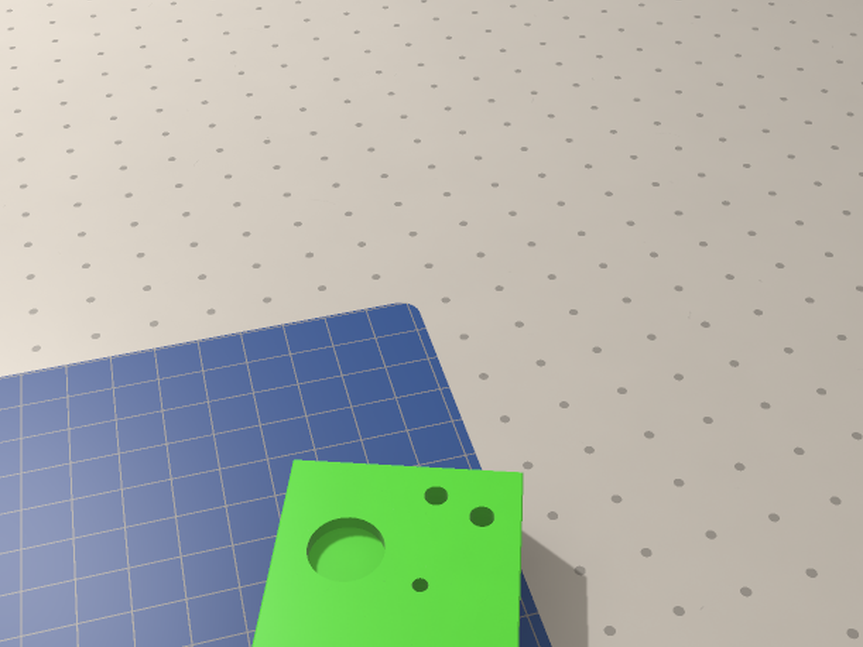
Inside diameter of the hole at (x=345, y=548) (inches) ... 1.1
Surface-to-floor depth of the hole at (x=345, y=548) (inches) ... 0.2
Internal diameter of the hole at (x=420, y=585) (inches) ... 0.2
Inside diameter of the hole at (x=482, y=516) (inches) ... 0.3
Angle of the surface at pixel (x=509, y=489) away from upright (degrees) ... 90
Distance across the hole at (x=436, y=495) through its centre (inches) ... 0.3
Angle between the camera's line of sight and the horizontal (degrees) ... 42
